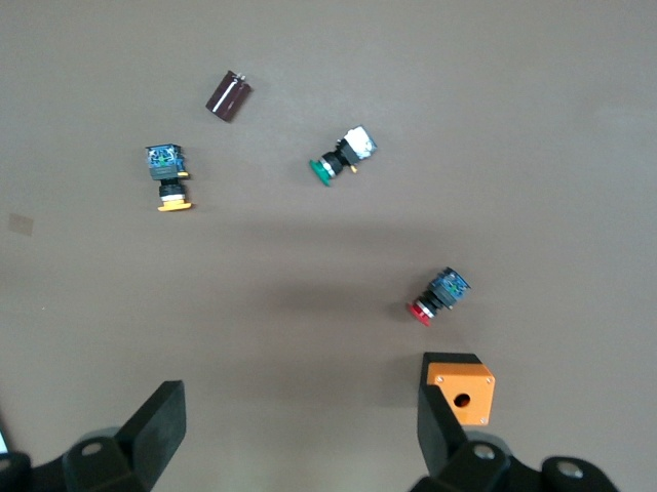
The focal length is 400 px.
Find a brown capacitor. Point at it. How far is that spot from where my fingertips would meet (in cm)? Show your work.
Where the fingertips would meet: at (304, 392), depth: about 16.4 cm
Brown capacitor: at (231, 92), depth: about 45.7 cm
Forward = object depth - fingertip depth = 45.7 - 16.4 = 29.3 cm
Right of the fingertips: about -10.4 cm
Down from the fingertips: about -23.9 cm
Total distance = sqrt(forward^2 + right^2 + down^2) = sqrt(29.3^2 + (-10.4)^2 + (-23.9)^2) = 39.2 cm
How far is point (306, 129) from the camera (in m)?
0.490
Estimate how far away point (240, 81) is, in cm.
45.5
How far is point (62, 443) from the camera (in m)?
0.578
